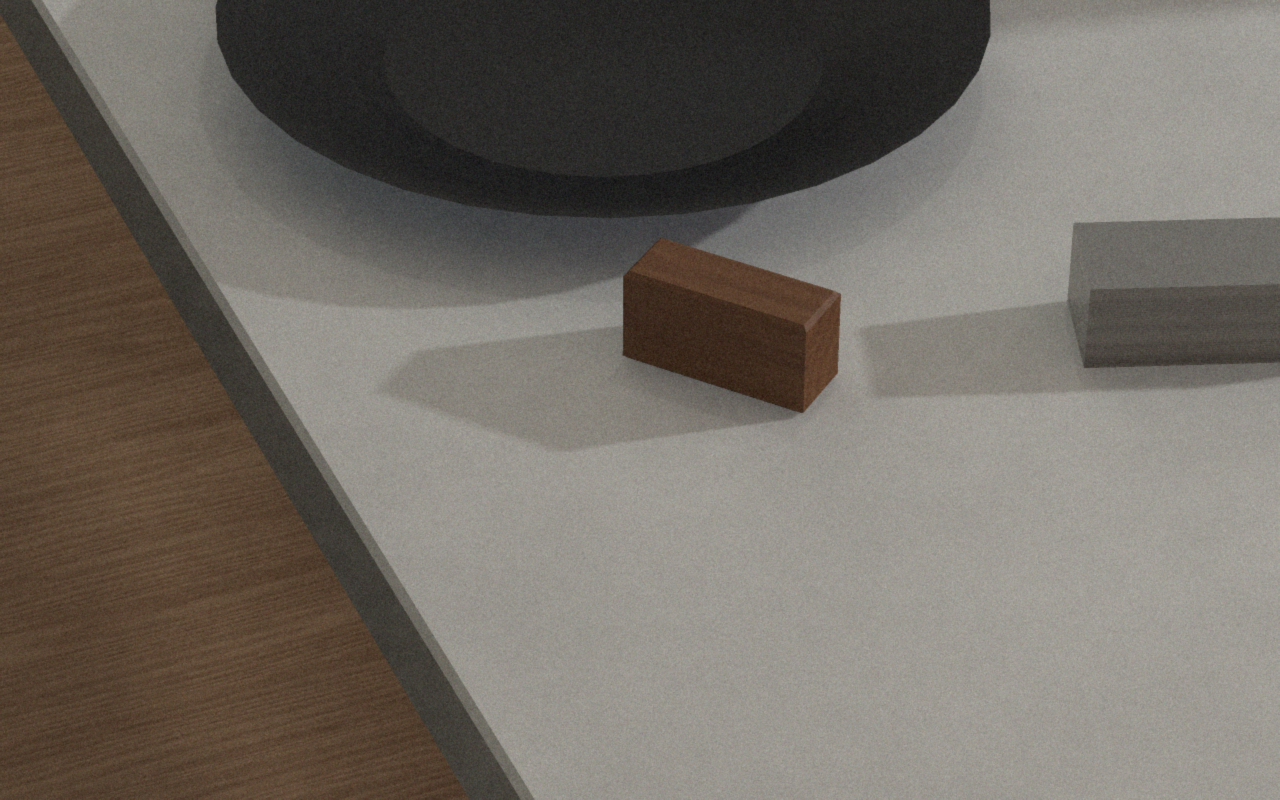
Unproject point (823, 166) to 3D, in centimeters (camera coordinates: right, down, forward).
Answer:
(4.8, -6.1, 107.9)

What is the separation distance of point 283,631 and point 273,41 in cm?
107.6

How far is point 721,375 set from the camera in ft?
3.369

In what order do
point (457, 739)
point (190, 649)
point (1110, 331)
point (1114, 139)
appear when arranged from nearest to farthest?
point (457, 739), point (1110, 331), point (1114, 139), point (190, 649)

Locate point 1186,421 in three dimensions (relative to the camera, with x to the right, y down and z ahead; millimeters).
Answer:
(134, 5, 1020)

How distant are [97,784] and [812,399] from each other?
1122 mm

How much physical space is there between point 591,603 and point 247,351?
0.135 m

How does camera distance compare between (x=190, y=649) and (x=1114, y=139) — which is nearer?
(x=1114, y=139)

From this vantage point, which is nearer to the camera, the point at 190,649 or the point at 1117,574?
the point at 1117,574

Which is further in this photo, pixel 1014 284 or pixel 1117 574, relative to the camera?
pixel 1014 284

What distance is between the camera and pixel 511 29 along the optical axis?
3.810 feet

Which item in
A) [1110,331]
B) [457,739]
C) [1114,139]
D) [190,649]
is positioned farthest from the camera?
[190,649]

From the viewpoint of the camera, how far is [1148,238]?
41.04 inches

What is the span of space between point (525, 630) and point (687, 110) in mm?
221

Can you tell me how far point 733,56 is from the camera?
115.0 centimetres

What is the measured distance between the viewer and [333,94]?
3.673ft

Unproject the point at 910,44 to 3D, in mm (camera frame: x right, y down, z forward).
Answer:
(74, -97, 1138)

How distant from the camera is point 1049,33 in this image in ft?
3.835

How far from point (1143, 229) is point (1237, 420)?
0.189ft

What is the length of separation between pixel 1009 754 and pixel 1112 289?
0.502 feet

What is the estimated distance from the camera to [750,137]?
1117 mm

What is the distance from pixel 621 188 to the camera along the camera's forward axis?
1086mm

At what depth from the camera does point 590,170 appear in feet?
3.618
